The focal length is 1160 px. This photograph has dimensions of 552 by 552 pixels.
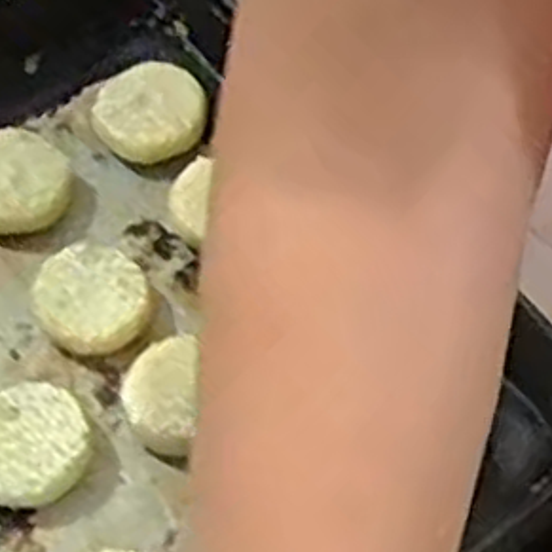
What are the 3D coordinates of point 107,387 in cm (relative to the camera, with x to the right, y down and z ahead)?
(-8.4, 5.7, 59.5)

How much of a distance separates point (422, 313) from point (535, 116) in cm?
5.9

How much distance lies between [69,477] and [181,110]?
22.7 cm

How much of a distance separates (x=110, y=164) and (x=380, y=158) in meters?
0.396

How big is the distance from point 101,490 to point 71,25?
27.5 cm

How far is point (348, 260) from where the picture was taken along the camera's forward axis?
0.956ft

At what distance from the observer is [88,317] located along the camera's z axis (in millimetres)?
584

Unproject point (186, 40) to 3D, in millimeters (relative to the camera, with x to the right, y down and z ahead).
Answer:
(-51, -138, 713)

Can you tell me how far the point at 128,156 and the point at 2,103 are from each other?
0.264 feet

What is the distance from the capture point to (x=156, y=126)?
2.171 ft

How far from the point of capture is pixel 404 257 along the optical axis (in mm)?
297

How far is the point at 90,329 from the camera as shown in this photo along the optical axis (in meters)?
0.582

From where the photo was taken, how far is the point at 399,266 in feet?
0.974

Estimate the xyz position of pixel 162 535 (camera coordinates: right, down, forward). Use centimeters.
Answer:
(-5.3, 12.2, 54.4)

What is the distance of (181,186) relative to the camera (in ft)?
2.077

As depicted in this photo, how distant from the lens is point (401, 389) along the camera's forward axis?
11.86 inches

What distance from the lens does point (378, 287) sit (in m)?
0.296
